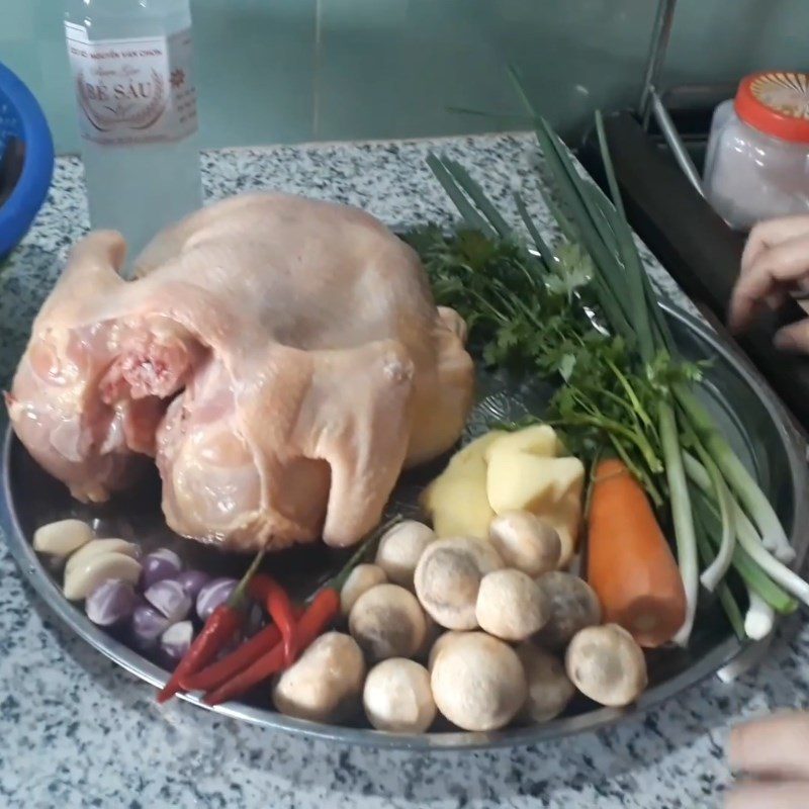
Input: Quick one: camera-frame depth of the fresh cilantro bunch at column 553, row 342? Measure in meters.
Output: Looks like 0.818 m.
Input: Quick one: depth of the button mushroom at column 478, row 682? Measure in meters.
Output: Looks like 0.633 m.
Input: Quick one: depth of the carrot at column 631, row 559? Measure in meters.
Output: Looks like 0.705 m.
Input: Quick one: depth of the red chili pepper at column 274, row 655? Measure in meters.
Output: Looks like 0.656 m.
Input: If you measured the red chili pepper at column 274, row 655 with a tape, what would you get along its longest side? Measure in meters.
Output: Around 0.114 m long.
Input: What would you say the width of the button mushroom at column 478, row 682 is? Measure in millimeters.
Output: 39 mm wide.
